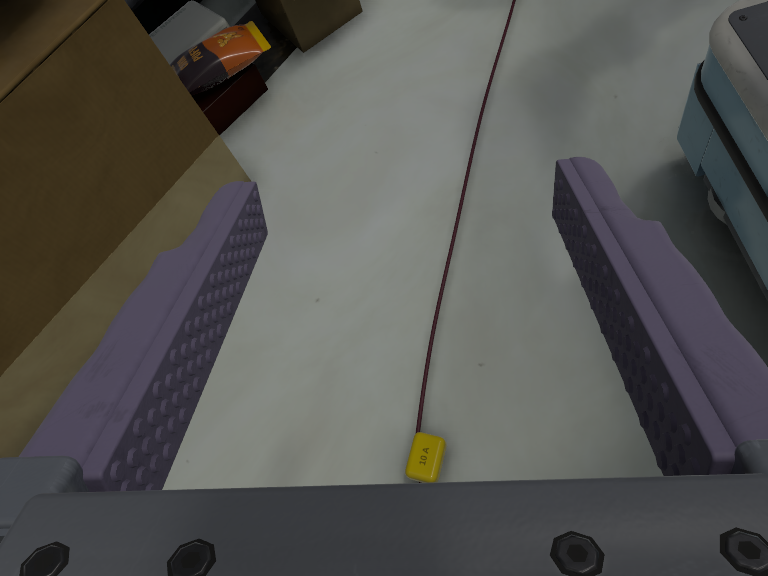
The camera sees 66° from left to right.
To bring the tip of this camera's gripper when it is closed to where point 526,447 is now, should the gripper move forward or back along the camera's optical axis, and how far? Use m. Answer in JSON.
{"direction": "forward", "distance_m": 0.466}

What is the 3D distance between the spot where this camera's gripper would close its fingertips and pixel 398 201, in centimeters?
65.8

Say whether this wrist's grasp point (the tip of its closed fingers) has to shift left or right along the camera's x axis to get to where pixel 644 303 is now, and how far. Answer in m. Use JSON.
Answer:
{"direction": "right", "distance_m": 0.039}

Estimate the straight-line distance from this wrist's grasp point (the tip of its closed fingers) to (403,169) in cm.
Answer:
68.9

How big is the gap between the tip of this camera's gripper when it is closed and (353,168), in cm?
71.4

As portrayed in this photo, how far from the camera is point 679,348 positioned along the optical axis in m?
0.09

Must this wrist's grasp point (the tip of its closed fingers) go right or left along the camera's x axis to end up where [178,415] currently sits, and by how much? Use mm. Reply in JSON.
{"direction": "left", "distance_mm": 43}

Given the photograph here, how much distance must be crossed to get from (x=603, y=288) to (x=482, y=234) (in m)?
0.65

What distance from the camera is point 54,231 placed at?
0.67 meters

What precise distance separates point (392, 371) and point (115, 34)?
0.48 metres

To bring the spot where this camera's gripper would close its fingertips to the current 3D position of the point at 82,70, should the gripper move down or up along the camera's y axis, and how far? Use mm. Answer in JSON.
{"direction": "up", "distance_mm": 200}

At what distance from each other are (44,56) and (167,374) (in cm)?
60.8

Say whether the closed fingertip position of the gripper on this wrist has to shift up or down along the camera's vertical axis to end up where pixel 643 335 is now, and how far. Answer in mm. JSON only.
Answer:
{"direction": "down", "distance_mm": 33}

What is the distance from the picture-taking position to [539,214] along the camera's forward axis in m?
0.76

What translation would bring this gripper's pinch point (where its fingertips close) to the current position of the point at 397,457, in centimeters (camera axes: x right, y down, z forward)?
(0.9, 21.3, 49.3)

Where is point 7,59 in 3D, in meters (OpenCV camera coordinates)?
(-0.372, -0.225, 0.587)

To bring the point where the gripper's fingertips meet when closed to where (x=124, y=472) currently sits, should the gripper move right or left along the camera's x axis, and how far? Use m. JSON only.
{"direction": "left", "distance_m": 0.044}

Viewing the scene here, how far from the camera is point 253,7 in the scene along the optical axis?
109.1cm

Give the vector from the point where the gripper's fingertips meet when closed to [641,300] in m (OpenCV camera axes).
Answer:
(0.039, 0.027, -0.063)

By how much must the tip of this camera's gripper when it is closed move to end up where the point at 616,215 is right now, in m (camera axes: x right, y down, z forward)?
(0.044, 0.010, -0.038)
